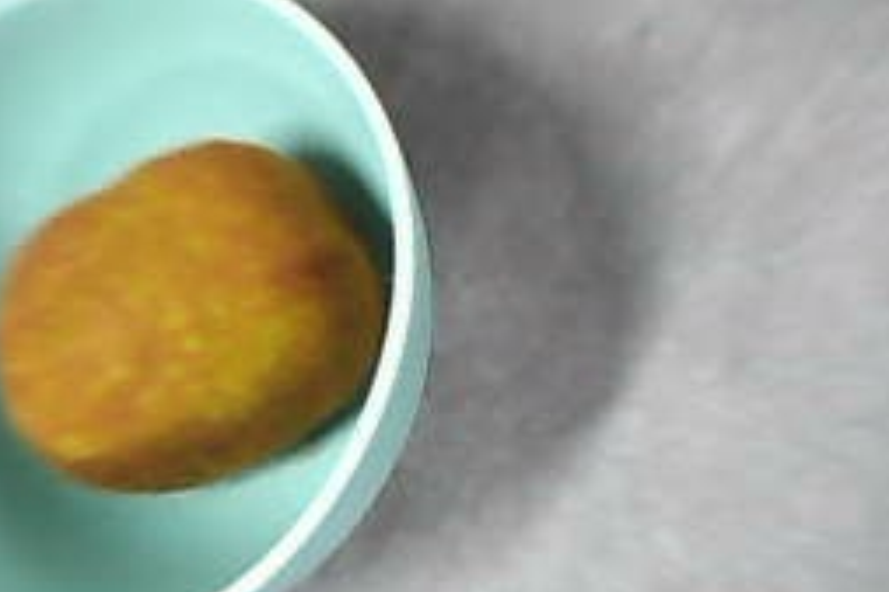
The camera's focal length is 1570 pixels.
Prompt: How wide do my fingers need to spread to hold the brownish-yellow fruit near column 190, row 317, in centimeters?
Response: 6.7

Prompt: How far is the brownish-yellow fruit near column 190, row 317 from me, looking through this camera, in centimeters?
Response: 26.1

